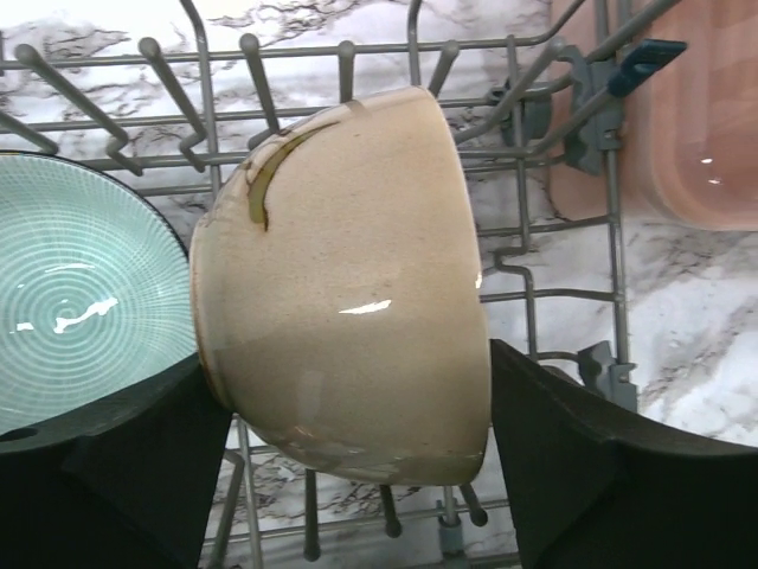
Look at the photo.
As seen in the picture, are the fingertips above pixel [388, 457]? yes
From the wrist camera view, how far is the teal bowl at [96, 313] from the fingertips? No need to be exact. approximately 12cm
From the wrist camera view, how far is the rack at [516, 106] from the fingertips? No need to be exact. approximately 13cm
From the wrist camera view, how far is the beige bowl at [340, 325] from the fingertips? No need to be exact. approximately 5cm
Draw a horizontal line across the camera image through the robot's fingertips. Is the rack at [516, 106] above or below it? above
